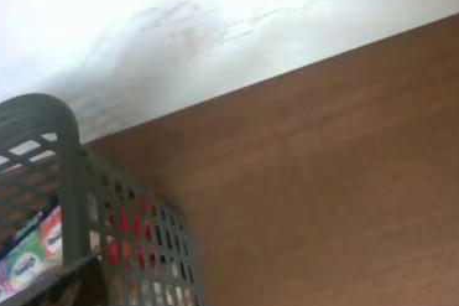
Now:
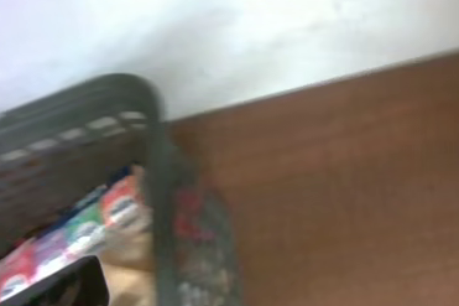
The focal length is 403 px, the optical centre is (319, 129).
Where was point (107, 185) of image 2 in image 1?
[43, 211]
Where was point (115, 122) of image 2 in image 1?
[39, 145]
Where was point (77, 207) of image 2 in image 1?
[17, 237]
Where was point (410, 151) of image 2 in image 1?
[371, 140]
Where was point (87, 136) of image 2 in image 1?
[11, 163]
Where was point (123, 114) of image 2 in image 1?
[44, 136]
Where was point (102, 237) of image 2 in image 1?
[41, 268]
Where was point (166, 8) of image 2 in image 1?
[88, 14]
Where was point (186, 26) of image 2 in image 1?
[115, 31]
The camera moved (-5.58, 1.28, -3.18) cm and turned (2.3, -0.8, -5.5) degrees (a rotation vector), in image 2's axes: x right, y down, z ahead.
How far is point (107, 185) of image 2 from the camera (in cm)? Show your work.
Match in image 1: (43, 211)
Lens distortion: small
Without the rotation = (43, 211) rotated by (-2.3, 0.8, 5.5) degrees = (42, 200)
Parallax in x = 42 - 107 = -65 px
Pixels from centre = 42 - 319 = -277 px
Depth = (focal length * move right - pixels from centre * move ahead) / parallax = (403 * (-5.58) - (-277) * (-3.18)) / (-65) = (-2248.74 - 880.86) / (-65) = -3129.6 / (-65) = 48.1 cm
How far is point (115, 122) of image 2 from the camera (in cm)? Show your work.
Match in image 1: (39, 145)
Lens distortion: small
Without the rotation = (39, 145) rotated by (-2.3, 0.8, 5.5) degrees = (46, 135)
Parallax in x = 46 - 115 = -69 px
Pixels from centre = 46 - 319 = -273 px
Depth = (focal length * move right - pixels from centre * move ahead) / parallax = (403 * (-5.58) - (-273) * (-3.18)) / (-69) = (-2248.74 - 868.14) / (-69) = -3116.88 / (-69) = 45.2 cm
